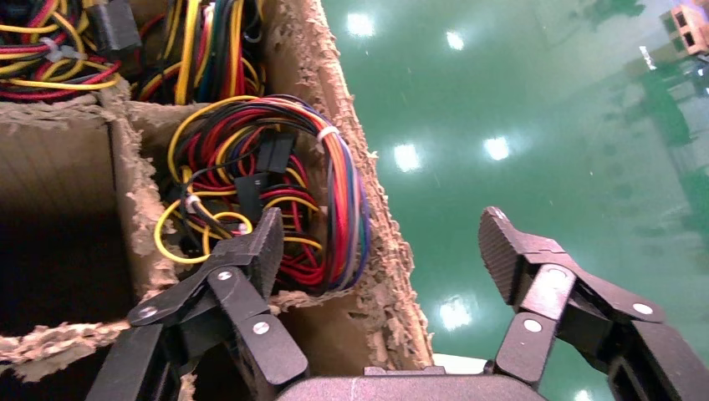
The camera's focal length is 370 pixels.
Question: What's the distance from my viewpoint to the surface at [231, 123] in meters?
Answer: Approximately 0.180 m.

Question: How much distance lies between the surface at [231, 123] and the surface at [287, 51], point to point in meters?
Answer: It's about 0.058 m.

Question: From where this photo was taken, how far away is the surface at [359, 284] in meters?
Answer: The camera is 0.184 m from the surface at [359, 284].

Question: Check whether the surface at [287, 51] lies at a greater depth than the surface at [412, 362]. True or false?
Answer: true

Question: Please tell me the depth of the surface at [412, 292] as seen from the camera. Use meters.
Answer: Roughly 0.182 m.

